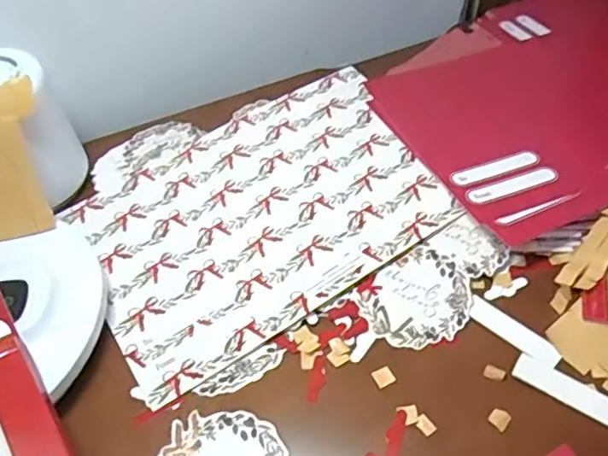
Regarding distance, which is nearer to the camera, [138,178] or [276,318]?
[276,318]

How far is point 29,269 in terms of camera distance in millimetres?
346

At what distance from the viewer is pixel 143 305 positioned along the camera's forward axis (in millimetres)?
361

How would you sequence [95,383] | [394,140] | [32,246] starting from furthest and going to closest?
[394,140], [32,246], [95,383]

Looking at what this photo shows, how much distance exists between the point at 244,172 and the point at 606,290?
24.6 centimetres

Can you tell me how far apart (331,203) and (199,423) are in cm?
16.1

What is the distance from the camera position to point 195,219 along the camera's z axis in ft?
1.308

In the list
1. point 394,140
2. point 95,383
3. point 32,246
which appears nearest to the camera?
point 95,383

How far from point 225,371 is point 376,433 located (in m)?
0.090

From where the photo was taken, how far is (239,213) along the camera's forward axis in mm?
394

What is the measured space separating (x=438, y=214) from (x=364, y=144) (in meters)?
0.082

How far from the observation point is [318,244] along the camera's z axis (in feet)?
1.216

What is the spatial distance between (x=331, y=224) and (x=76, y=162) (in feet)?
0.657

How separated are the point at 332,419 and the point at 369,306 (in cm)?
7.2

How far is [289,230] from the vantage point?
37.9cm

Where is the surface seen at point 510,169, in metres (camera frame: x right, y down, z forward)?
(0.141, -0.040, 0.393)

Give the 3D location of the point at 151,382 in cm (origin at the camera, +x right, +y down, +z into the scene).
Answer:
(-8.5, 8.6, 32.6)

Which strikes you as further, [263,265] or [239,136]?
[239,136]

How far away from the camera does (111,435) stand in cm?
30.7

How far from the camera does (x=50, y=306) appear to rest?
33.4cm

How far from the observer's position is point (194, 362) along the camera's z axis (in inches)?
13.08

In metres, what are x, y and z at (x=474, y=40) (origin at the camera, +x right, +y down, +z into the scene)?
(0.149, -0.163, 0.503)

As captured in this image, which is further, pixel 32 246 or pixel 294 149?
pixel 294 149
